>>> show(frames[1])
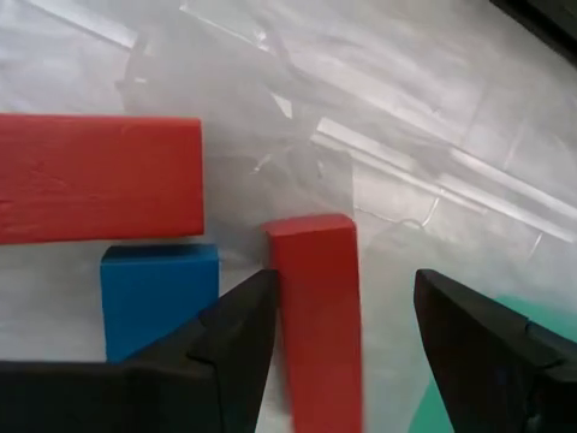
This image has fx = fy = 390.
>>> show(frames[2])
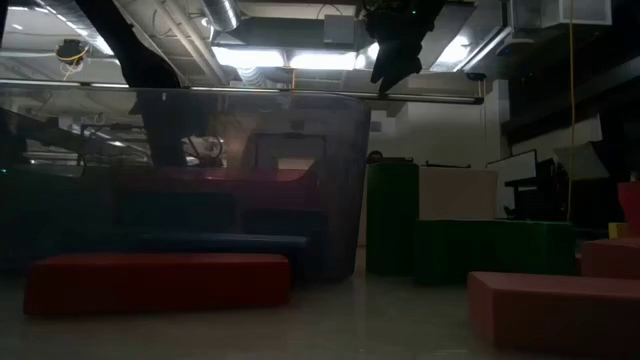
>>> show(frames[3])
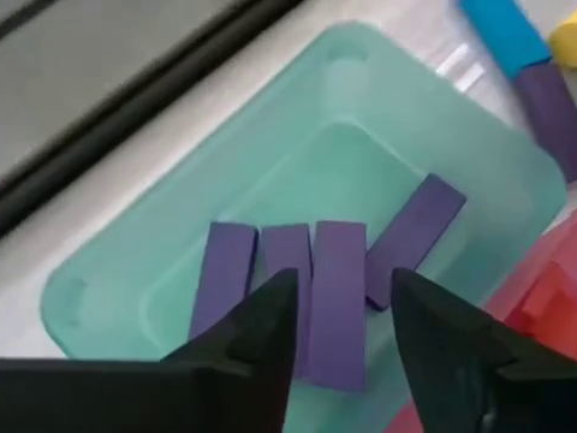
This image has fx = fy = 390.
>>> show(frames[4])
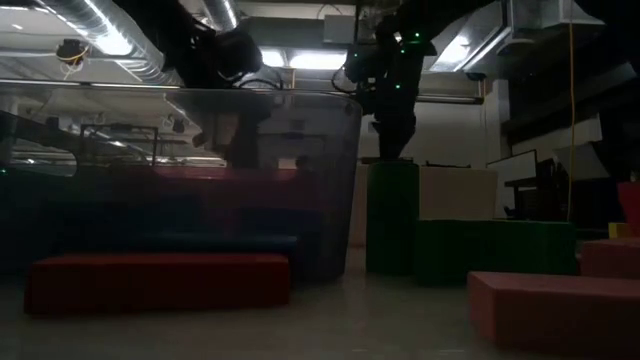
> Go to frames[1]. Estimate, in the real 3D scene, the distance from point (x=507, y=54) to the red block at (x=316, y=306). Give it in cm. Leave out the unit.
10.4
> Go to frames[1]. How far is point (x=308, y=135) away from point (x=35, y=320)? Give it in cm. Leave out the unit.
9.5
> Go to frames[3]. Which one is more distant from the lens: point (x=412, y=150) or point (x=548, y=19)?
point (x=548, y=19)
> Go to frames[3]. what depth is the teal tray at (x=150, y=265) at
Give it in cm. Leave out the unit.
20.6
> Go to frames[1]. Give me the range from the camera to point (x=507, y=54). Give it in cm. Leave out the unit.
12.7
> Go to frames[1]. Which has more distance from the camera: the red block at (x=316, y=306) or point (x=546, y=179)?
point (x=546, y=179)
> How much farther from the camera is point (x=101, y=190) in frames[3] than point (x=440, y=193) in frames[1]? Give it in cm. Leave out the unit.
9.8
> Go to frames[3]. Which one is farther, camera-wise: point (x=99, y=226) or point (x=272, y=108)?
point (x=99, y=226)
